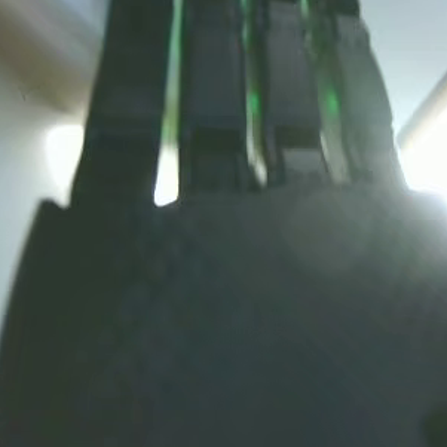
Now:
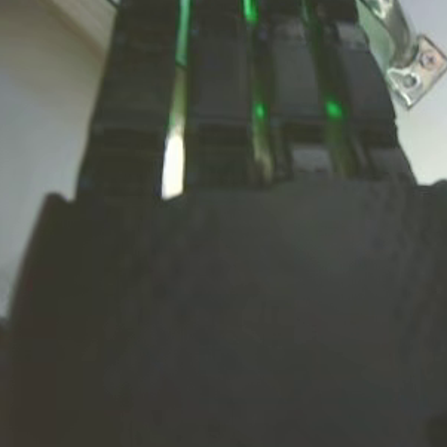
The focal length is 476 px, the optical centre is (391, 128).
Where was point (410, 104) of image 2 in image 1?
hidden
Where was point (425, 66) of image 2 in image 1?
hidden
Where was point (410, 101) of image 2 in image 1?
hidden
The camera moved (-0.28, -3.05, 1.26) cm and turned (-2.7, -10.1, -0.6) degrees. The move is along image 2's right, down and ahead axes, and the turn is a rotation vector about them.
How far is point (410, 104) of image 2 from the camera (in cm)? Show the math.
In image 1: hidden, so can't triangulate
Estimated depth ≈ 23.4 cm
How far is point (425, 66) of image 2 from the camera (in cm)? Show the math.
In image 1: hidden, so can't triangulate
Estimated depth ≈ 23.7 cm
